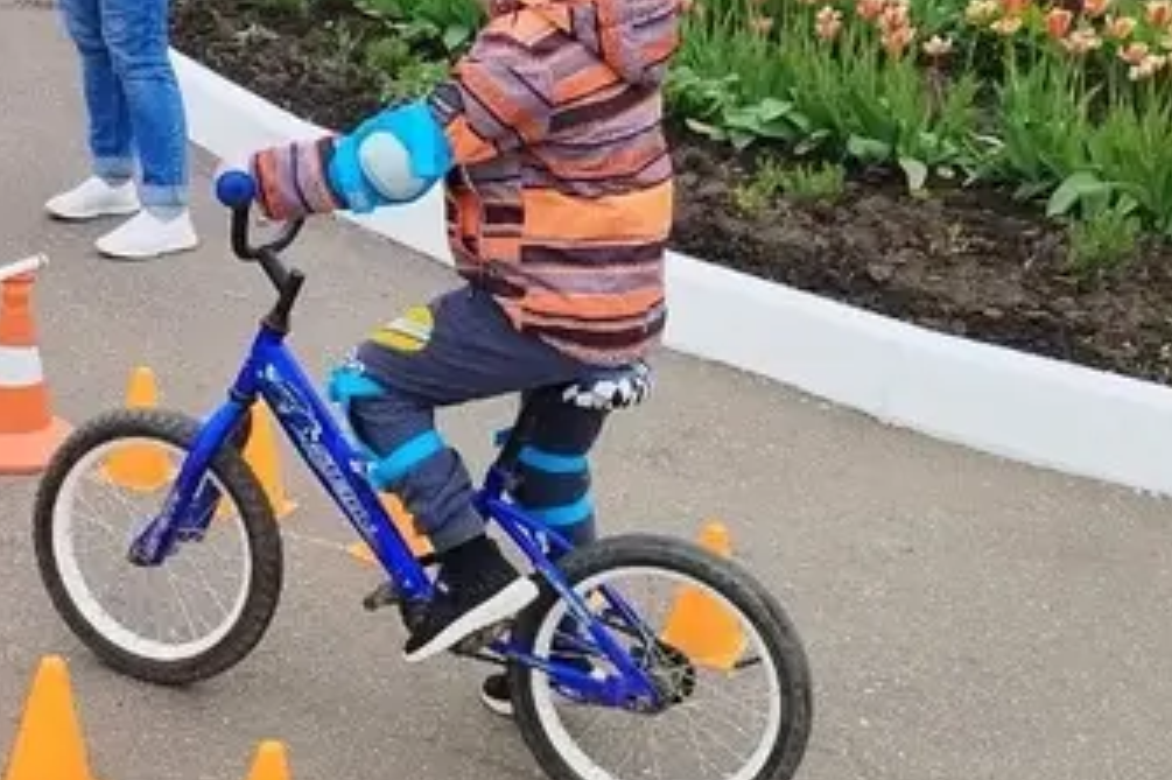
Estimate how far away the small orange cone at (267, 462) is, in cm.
461.7
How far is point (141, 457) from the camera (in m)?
3.703
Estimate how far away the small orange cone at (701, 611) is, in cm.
328.1
